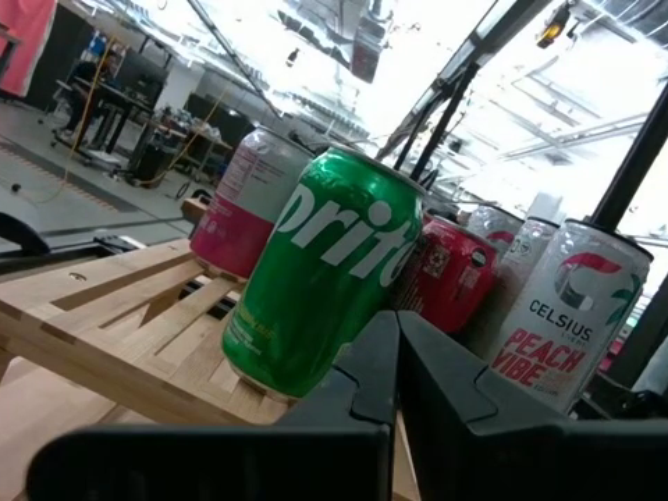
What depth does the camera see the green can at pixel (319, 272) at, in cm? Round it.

It's about 21 centimeters away.

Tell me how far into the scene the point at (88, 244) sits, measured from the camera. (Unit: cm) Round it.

About 75 centimeters from the camera.

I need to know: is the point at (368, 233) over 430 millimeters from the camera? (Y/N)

N

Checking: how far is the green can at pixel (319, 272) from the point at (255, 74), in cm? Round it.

Roughly 586 centimeters in a straight line.

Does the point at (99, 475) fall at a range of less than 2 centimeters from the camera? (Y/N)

N

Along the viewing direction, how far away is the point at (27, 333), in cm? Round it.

It's 19 centimeters away.

